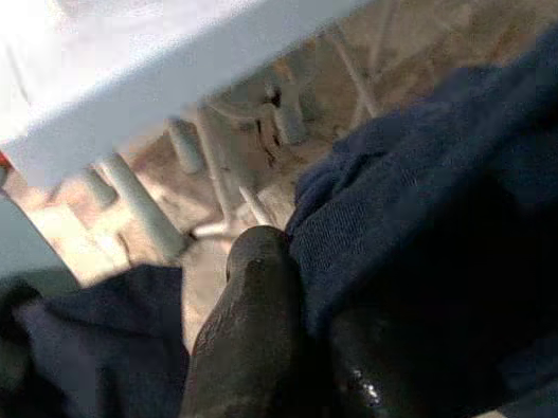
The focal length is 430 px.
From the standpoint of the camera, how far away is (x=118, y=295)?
297 millimetres

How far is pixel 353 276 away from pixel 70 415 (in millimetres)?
256

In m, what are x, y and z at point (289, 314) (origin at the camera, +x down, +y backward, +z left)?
(0.015, -0.060, -0.001)

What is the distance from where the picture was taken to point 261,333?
57 millimetres

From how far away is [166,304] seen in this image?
0.305m

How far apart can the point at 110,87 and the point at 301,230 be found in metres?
0.233

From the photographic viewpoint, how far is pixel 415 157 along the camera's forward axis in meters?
0.066

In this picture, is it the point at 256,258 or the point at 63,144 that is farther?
the point at 63,144

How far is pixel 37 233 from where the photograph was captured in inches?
18.36

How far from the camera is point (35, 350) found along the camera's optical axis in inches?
10.81

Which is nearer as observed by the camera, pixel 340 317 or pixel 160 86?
pixel 340 317

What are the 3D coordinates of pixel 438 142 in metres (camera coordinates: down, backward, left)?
(-0.010, -0.065, -0.024)

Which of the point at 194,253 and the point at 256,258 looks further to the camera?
the point at 194,253

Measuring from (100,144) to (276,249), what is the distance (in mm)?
238

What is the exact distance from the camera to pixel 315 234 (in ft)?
0.235

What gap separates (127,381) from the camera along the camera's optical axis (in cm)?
26.2

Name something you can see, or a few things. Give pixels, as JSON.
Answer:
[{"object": "navy cloth", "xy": [434, 221]}]

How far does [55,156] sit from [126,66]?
7.4cm
